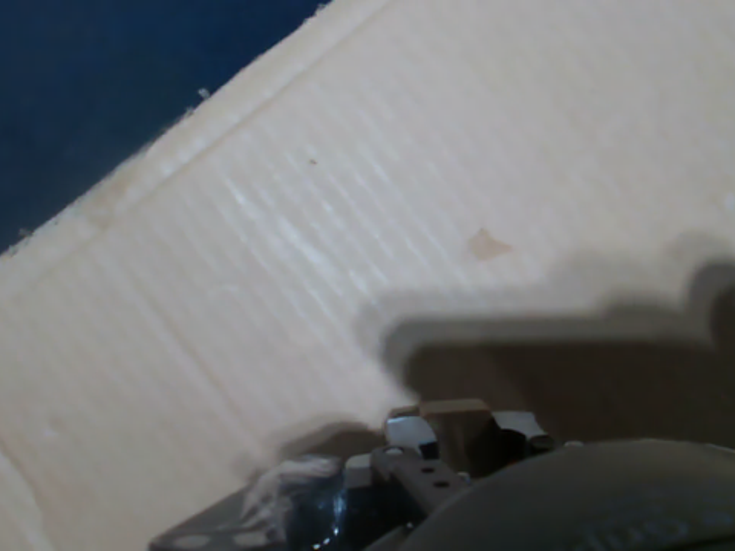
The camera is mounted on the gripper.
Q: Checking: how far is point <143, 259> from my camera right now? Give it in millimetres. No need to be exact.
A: 254 mm
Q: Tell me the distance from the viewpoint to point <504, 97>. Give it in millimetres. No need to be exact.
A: 255 mm
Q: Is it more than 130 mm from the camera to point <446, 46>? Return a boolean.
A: true
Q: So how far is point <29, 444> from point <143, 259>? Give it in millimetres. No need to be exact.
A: 82 mm
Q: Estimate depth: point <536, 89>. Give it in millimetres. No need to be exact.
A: 255 mm
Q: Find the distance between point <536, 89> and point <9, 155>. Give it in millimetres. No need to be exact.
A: 195 mm
